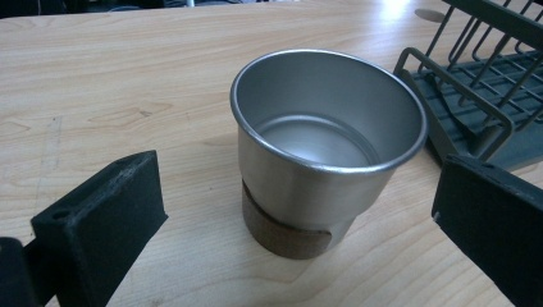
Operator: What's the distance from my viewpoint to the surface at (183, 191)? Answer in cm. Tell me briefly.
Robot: From the viewpoint of this photo, the surface at (183, 191) is 17.6cm away.
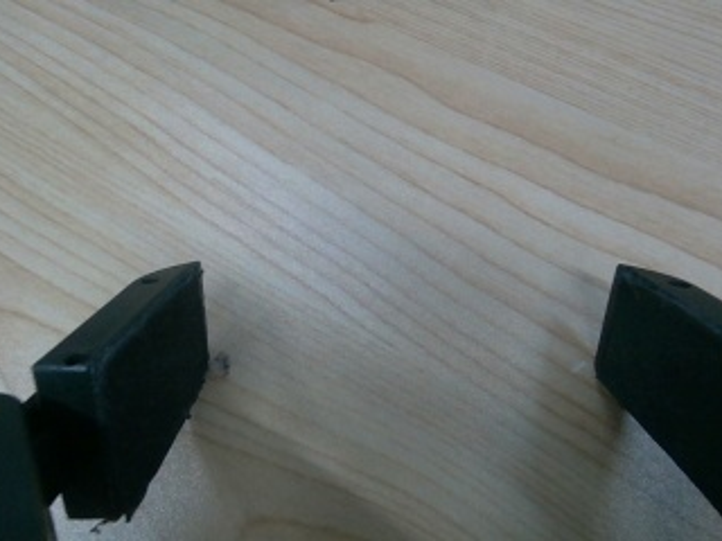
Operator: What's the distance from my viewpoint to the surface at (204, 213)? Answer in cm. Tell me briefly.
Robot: From the viewpoint of this photo, the surface at (204, 213) is 11.9cm away.
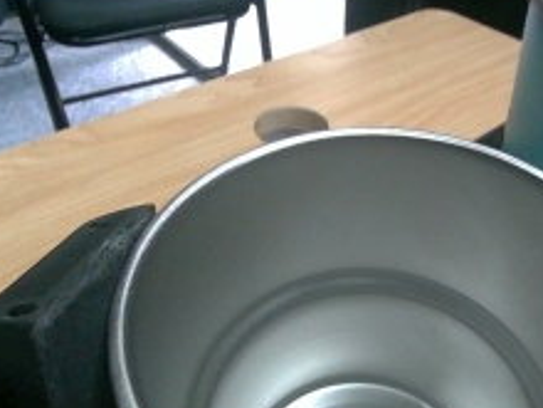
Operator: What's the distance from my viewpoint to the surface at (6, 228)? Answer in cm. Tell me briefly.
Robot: From the viewpoint of this photo, the surface at (6, 228) is 29.1cm away.
